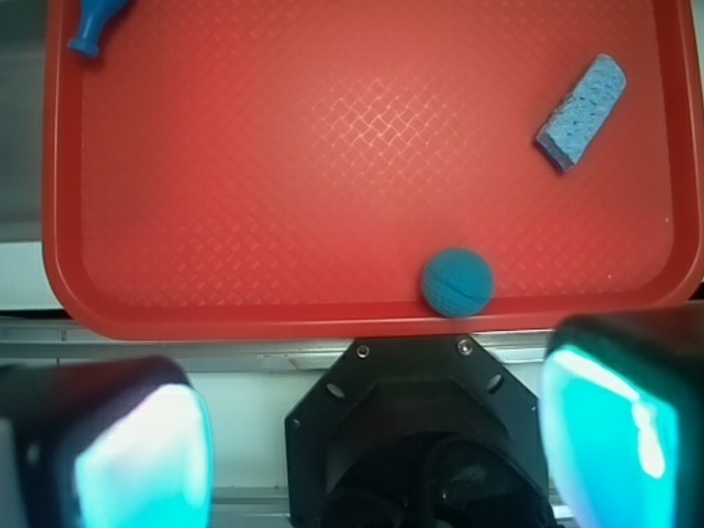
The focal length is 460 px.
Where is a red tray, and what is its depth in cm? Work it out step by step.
Position in the image: (376, 285)
Endpoints: (45, 110), (701, 110)
Span in the image = 701 - 45 = 656 px
Physical span ≈ 40.8 cm
Depth = focal length · physical span / span in the image = 460 · 40.8 / 656 = 28.6 cm
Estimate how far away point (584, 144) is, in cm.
27.5
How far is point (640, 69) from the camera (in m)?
0.29
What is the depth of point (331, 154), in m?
0.28
